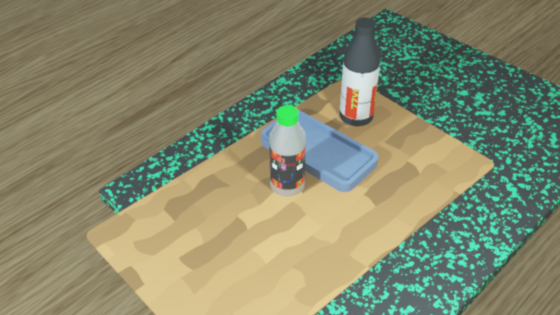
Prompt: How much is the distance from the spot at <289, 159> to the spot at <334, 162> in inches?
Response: 4.8 in

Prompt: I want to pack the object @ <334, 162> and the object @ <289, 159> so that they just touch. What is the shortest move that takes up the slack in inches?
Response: 0.5 in

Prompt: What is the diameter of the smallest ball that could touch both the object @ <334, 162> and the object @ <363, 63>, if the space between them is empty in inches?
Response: 1.6 in

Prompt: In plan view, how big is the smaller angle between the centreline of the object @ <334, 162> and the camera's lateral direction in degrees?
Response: 41 deg

